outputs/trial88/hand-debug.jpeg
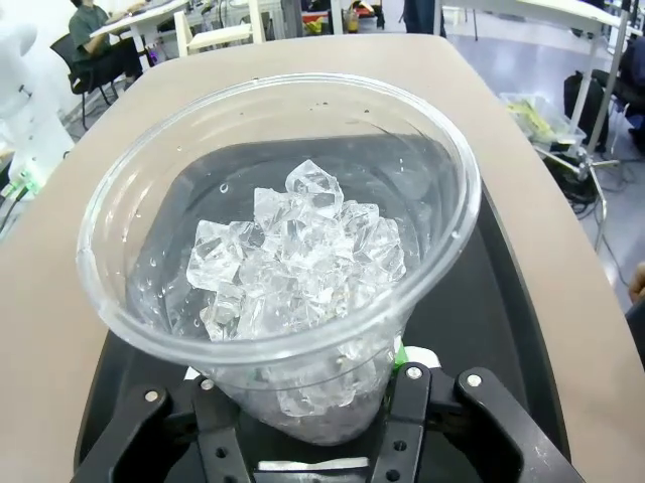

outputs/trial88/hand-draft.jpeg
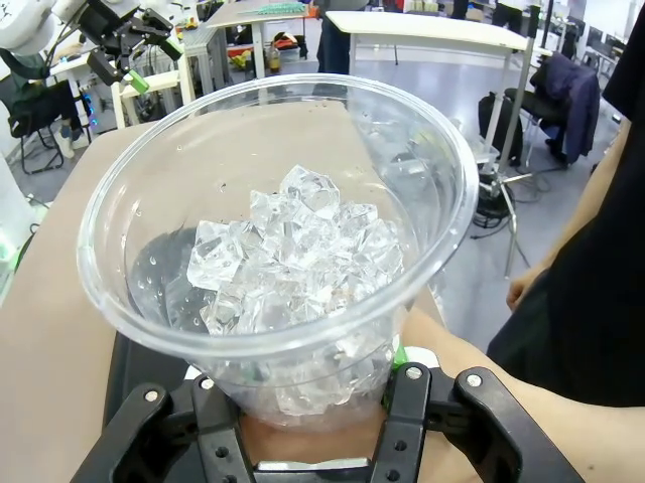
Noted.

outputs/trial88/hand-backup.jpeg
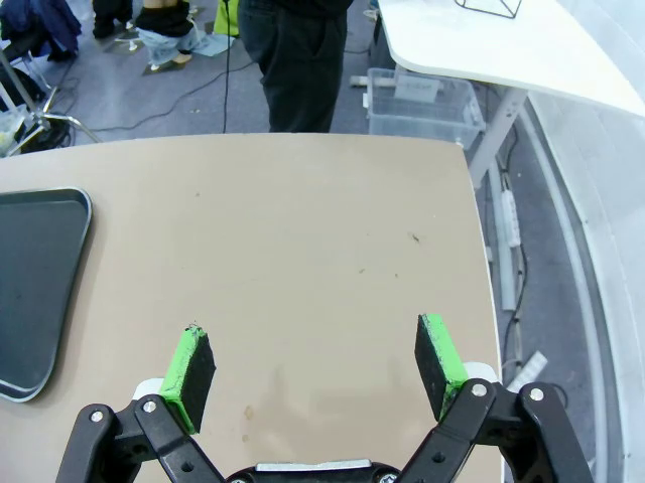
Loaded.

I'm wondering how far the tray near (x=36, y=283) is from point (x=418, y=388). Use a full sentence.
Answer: The straight-line distance between point (x=418, y=388) and the tray near (x=36, y=283) is 42.3 centimetres.
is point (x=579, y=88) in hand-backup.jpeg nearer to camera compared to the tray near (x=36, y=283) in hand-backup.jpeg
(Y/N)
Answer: N
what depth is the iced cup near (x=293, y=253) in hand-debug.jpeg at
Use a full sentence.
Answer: The camera is separated from the iced cup near (x=293, y=253) in hand-debug.jpeg by 10.7 centimetres.
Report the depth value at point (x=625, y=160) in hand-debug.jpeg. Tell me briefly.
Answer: Point (x=625, y=160) in hand-debug.jpeg is at a depth of 168.7 centimetres.
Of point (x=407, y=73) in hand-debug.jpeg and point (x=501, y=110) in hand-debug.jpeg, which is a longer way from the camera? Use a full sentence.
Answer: Given point (x=407, y=73) in hand-debug.jpeg and point (x=501, y=110) in hand-debug.jpeg, the farther one from the lens is point (x=407, y=73) in hand-debug.jpeg.
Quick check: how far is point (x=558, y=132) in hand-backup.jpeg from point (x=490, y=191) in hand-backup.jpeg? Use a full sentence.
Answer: The distance of point (x=558, y=132) in hand-backup.jpeg from point (x=490, y=191) in hand-backup.jpeg is about 51.1 centimetres.
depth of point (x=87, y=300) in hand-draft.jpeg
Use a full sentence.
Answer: Measured from the camera, point (x=87, y=300) in hand-draft.jpeg is 39.9 centimetres away.
